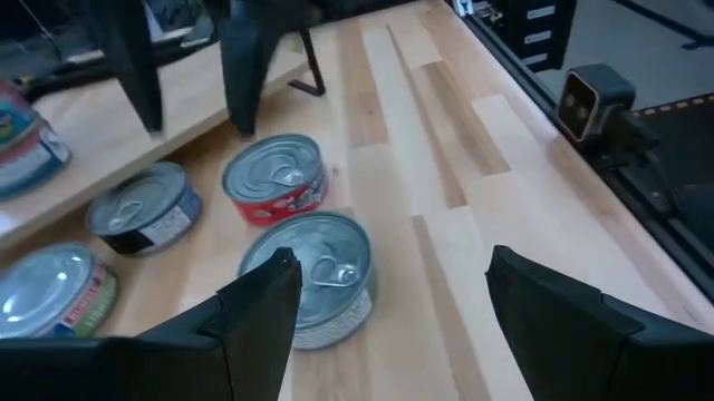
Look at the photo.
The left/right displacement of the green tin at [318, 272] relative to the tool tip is 4 cm to the left.
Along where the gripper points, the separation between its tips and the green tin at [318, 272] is 9 cm.
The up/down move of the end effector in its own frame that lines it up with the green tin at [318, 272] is 6 cm down.
